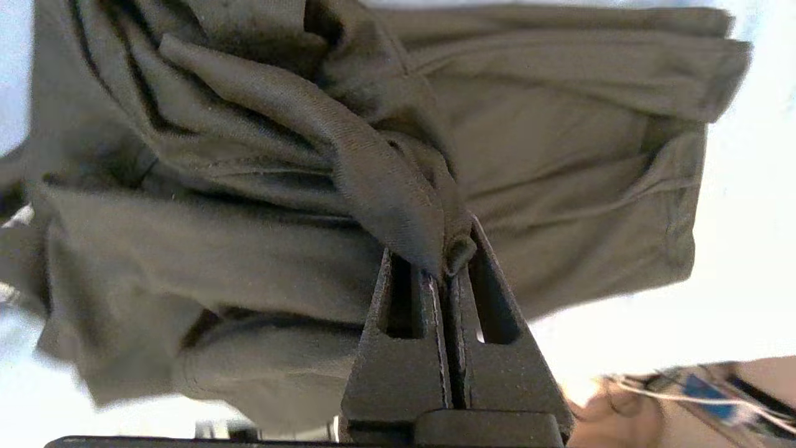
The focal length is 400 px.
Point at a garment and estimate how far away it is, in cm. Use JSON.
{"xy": [272, 135], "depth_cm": 18.4}
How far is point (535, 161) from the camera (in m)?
0.273
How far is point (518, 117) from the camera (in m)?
0.260
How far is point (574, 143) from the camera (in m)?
0.281
